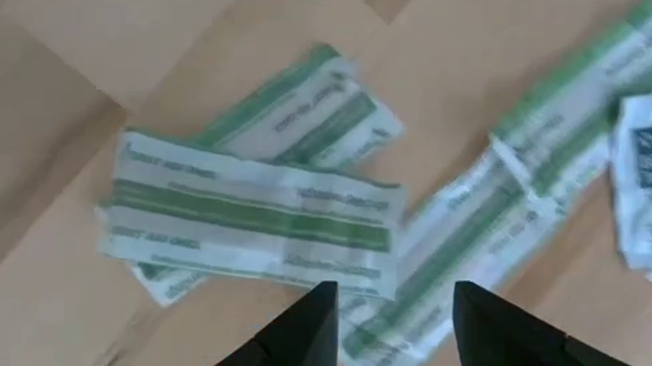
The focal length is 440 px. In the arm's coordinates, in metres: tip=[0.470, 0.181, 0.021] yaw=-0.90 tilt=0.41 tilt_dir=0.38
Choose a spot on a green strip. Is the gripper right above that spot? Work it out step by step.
Green strip: at (134, 195)
Going straight down, the gripper lands at: (385, 289)
Error right in the image ≈ -0.070 m
Error up in the image ≈ 0.026 m
Image right, in the arm's axes = (cos(yaw), sin(yaw)) = (cos(-0.90), sin(-0.90)) = (0.622, -0.783)
Image up, in the arm's axes = (-sin(yaw), cos(yaw)) = (0.783, 0.622)
Move = error right × image right + error up × image up = -0.070 × (0.622, -0.783) + 0.026 × (0.783, 0.622) = (-0.023, 0.071) m
New position = tip + move = (0.470, 0.181) + (-0.023, 0.071) = (0.447, 0.252) m
Length of the move = √((-0.023)² + 0.071²) = 0.075 m
Lined up (within 0.02 m)? 0.075 ≥ 0.02, so no
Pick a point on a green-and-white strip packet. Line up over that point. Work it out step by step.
Green-and-white strip packet: at (221, 214)
Going straight down, the gripper lands at: (385, 289)
Error right in the image ≈ -0.048 m
Error up in the image ≈ 0.022 m
Image right, in the arm's axes = (cos(yaw), sin(yaw)) = (cos(-0.90), sin(-0.90)) = (0.622, -0.783)
Image up, in the arm's axes = (-sin(yaw), cos(yaw)) = (0.783, 0.622)
Move = error right × image right + error up × image up = -0.048 × (0.622, -0.783) + 0.022 × (0.783, 0.622) = (-0.013, 0.051) m
New position = tip + move = (0.470, 0.181) + (-0.013, 0.051) = (0.457, 0.232) m
Length of the move = √((-0.013)² + 0.051²) = 0.053 m
Lined up already (within 0.02 m)? 0.053 ≥ 0.02, so no
